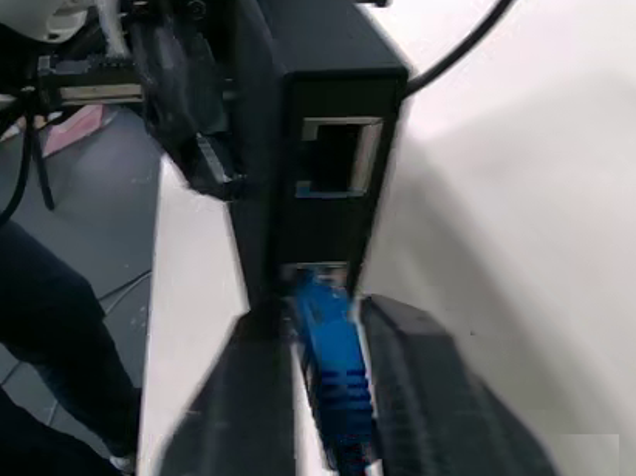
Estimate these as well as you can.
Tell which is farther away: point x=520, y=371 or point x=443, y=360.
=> Point x=520, y=371.
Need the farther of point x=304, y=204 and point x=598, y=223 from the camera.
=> Point x=598, y=223.
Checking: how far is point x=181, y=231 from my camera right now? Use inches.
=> Roughly 12.6 inches.
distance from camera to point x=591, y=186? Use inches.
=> Roughly 9.5 inches.
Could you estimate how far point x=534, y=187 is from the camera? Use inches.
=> Roughly 9.9 inches.
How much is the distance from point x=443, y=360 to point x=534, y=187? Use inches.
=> Roughly 7.7 inches.
